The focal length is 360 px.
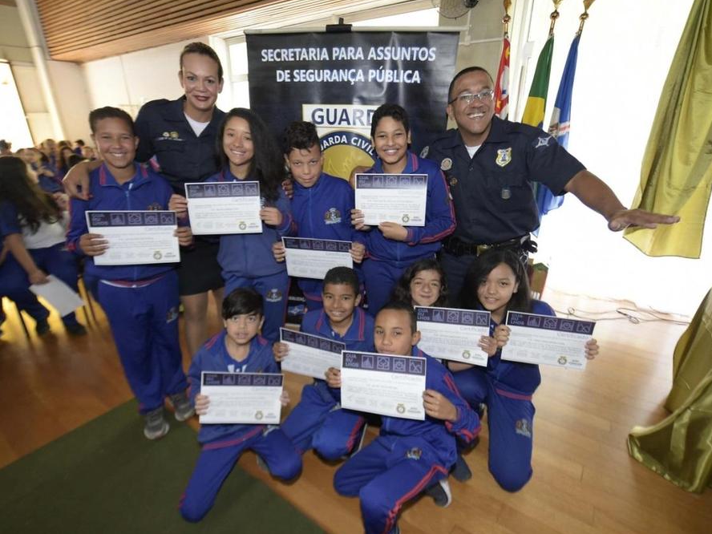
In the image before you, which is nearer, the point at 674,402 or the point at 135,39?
the point at 674,402

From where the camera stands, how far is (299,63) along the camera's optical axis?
9.67 feet

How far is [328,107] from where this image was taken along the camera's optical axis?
9.80 ft

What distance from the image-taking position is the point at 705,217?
10.0 feet

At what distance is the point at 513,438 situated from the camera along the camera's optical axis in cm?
201

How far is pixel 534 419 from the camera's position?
8.02ft

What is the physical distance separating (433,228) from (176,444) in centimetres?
202

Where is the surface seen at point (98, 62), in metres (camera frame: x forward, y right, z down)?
(9.70, -6.99, -5.55)

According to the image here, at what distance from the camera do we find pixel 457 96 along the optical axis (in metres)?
1.99

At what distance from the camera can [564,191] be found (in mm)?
2022

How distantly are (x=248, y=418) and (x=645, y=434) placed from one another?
2.25 meters

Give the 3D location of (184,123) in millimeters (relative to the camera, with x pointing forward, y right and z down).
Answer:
(2094, -1003, -846)

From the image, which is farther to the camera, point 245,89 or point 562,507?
point 245,89

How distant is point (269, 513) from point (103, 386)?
1.80m

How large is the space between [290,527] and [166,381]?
121cm

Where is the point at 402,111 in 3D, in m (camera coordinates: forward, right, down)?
(1.96, 0.26, -0.86)

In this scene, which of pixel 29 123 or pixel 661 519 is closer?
pixel 661 519

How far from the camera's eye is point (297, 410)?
2.17 m

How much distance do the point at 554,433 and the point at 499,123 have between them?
6.51ft

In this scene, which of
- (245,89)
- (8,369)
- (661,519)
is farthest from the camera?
(245,89)

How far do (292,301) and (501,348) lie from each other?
2090 millimetres

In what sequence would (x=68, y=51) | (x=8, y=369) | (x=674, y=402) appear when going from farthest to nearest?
(x=68, y=51) > (x=8, y=369) > (x=674, y=402)

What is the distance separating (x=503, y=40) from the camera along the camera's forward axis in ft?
10.3
